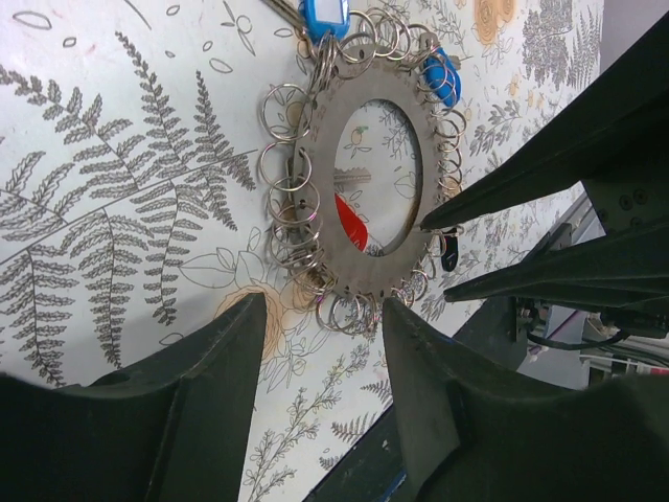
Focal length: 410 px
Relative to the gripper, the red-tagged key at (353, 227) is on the right.
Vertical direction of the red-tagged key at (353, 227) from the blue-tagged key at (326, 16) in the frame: down
